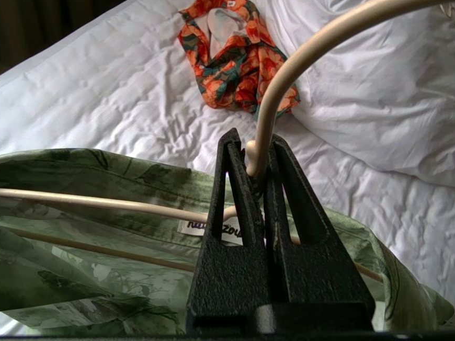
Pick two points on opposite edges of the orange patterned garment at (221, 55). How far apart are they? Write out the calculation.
Physical size ≈ 22.5 cm
Opposite edges: (194, 72), (267, 29)
Size in the image = sqrt((267 - 194)^2 + (72 - 29)^2) = 85 px
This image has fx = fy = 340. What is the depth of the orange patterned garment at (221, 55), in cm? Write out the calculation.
Distance = focal length * physical size / size in the image = 340 * 22.5 / 85 = 90.0 cm
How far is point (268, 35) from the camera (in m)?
0.89
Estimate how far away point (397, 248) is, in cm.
77.6
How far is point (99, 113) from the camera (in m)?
0.76
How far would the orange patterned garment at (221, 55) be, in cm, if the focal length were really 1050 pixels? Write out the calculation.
Distance = focal length * physical size / size in the image = 1050 * 22.5 / 85 = 277.9 cm
